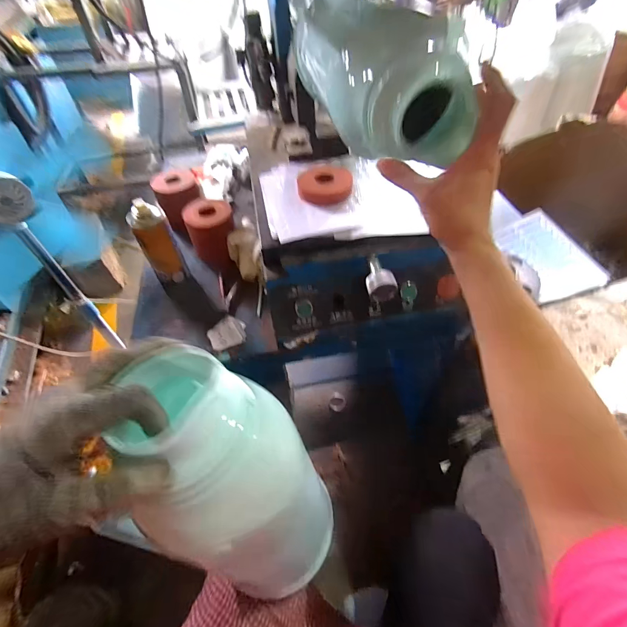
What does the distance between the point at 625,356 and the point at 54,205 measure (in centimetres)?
187.0

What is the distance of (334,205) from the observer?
0.596 meters

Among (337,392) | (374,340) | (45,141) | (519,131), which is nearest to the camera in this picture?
(374,340)

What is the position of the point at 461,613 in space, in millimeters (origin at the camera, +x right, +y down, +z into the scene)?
(179, 361, 413)

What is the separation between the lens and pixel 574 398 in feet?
0.837

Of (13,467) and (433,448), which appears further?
(433,448)

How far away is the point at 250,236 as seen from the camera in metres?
0.721

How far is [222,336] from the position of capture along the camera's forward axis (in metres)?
0.634

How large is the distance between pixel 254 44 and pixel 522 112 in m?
2.112

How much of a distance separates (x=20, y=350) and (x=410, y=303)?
142.3cm

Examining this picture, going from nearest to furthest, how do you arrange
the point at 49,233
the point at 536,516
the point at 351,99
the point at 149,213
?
1. the point at 536,516
2. the point at 351,99
3. the point at 149,213
4. the point at 49,233

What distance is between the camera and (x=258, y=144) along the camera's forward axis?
0.764 metres

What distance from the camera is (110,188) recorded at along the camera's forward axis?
88.17 inches

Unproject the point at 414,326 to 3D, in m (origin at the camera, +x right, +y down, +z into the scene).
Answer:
(0.310, 0.040, 1.054)

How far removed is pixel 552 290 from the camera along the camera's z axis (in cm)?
70.4

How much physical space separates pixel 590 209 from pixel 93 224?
2.043 meters

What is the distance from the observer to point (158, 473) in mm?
209

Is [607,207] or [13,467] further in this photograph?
[607,207]

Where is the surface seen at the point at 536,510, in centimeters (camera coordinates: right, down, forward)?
(17.0, 15.0, 26.1)

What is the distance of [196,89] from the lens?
6.048 feet

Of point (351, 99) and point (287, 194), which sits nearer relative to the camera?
point (351, 99)

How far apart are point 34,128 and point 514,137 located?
267.0 centimetres

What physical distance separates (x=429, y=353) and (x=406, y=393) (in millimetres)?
143
